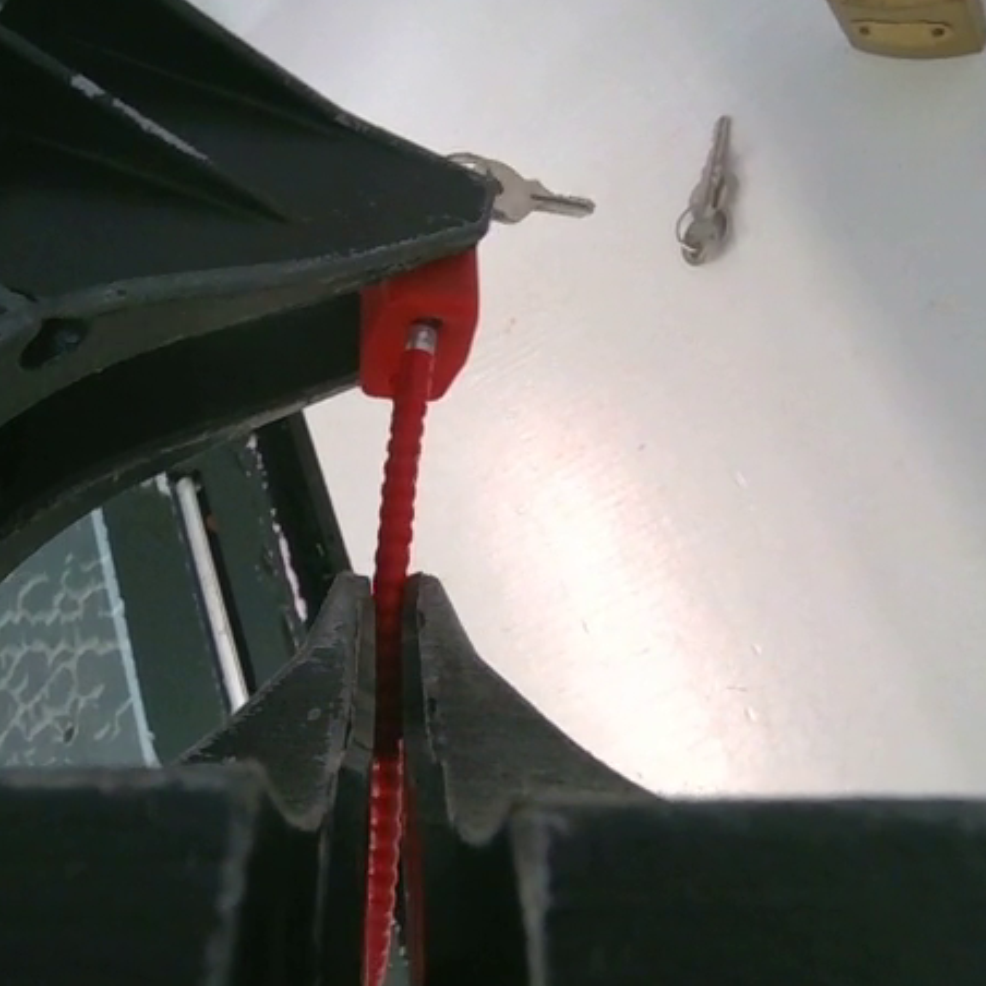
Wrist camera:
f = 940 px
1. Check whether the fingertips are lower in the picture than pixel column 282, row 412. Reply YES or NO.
YES
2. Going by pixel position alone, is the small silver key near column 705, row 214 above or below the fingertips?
above
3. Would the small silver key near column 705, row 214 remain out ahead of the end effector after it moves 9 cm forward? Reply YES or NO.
YES
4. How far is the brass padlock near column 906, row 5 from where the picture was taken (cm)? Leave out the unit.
25
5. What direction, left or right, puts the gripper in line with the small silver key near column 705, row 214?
right
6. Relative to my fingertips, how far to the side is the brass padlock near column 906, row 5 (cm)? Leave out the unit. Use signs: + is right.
14
